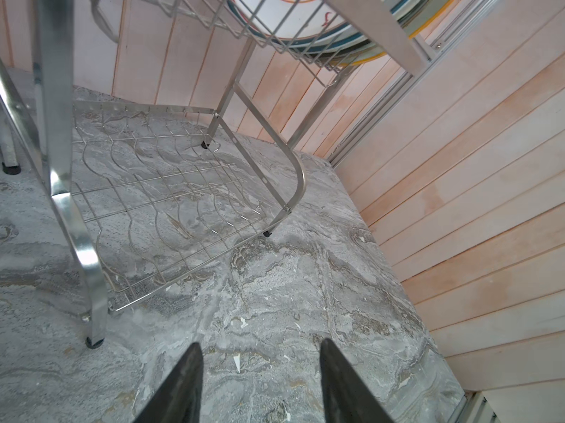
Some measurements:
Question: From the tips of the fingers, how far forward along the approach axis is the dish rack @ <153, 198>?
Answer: That'd be 28.2 cm.

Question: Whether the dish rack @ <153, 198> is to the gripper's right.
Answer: no

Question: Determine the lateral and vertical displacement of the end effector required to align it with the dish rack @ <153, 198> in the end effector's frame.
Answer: Go 17.0 cm to the left and 5.8 cm down.

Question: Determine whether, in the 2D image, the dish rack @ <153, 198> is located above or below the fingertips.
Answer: The dish rack @ <153, 198> appears above the fingertips in the 2D image.

